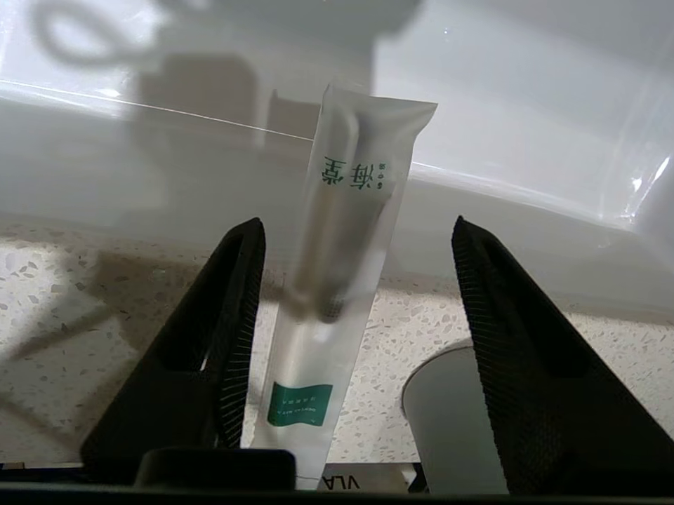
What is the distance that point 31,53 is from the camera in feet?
0.754

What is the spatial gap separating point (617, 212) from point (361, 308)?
29.0 centimetres

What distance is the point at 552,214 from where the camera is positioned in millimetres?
351

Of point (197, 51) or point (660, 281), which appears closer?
point (197, 51)

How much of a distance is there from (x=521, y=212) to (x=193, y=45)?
0.245 m

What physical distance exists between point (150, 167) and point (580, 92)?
0.945 ft

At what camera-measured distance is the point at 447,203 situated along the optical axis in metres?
0.305

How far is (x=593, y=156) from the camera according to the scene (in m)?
0.348

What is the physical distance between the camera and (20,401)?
192mm

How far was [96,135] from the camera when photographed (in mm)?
230

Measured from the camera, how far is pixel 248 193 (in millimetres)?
233

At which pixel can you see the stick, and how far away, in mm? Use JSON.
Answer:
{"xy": [352, 232], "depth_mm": 166}

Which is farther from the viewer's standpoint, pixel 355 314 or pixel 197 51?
pixel 197 51

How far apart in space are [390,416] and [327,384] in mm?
65

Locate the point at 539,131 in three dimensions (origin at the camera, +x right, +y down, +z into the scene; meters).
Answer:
(0.143, -0.086, 0.330)

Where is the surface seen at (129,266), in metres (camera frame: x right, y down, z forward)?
(-0.078, 0.005, 0.168)

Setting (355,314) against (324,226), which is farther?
(355,314)

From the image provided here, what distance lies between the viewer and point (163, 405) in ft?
0.252
